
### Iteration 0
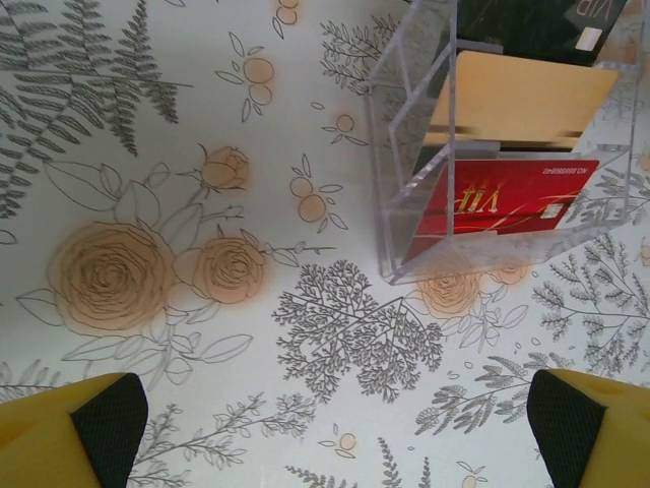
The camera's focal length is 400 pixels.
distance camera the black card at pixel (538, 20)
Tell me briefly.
Roughly 0.152m from the viewpoint.

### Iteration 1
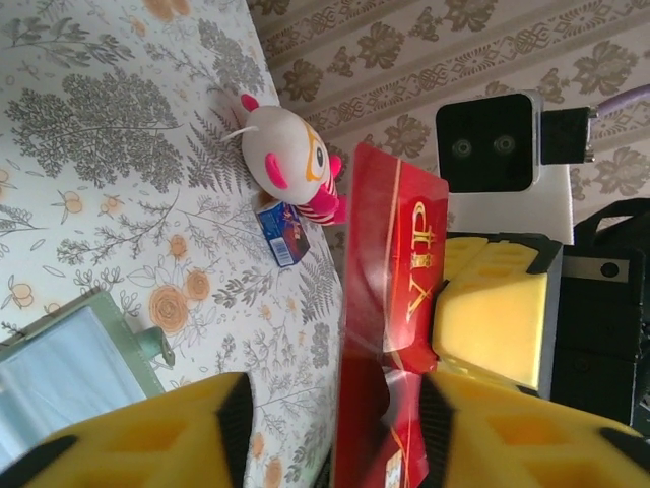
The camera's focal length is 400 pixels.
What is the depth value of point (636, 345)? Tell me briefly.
It's about 0.145m away.
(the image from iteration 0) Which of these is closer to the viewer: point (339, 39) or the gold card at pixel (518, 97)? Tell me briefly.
The gold card at pixel (518, 97) is nearer.
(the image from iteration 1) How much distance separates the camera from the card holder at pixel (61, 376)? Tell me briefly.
About 0.224m.

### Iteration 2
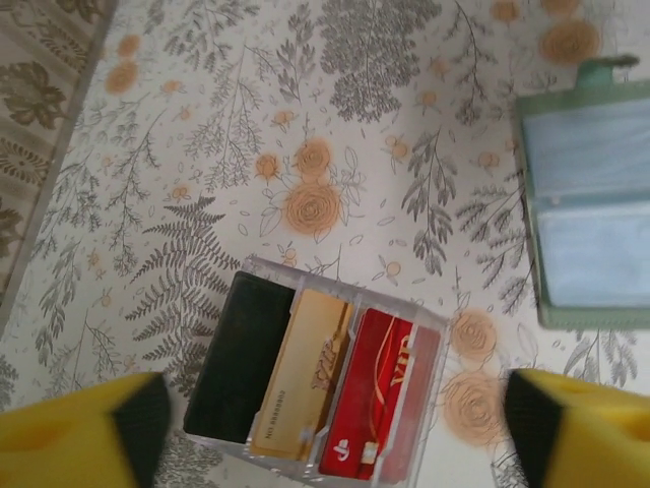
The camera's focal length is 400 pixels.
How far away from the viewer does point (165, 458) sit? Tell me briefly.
Depth: 0.272m.
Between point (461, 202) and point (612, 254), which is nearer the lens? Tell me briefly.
I'd say point (612, 254).

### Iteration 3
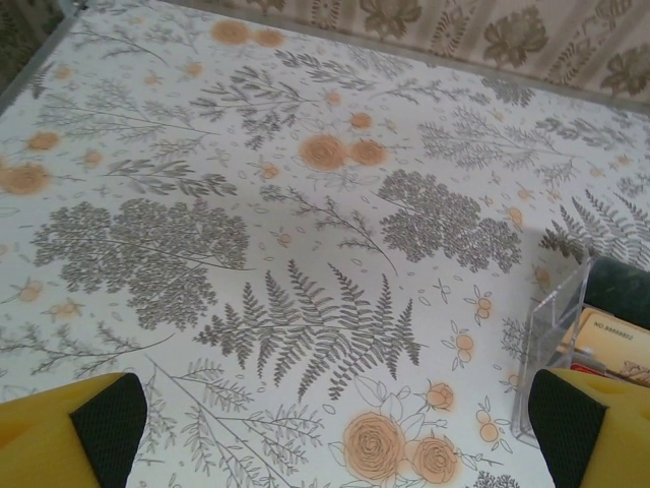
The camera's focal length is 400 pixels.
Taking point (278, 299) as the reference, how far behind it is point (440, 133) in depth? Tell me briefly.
Point (440, 133) sits 0.093m further back.
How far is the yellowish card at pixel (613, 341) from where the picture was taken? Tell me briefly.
Roughly 0.242m.
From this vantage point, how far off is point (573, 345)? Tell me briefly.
About 0.243m.
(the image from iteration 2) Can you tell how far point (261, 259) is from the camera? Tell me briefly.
Somewhere near 0.294m.
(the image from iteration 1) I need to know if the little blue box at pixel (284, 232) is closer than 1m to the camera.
Yes
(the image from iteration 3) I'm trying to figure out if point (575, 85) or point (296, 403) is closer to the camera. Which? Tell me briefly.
Should be point (296, 403).
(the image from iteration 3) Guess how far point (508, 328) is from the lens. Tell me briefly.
Roughly 0.301m from the viewpoint.
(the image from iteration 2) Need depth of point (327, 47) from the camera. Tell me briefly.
0.341m or so.
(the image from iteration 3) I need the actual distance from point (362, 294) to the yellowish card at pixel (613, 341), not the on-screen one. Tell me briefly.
The distance is about 0.163m.
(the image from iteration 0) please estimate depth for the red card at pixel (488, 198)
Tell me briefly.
Roughly 0.164m from the viewpoint.
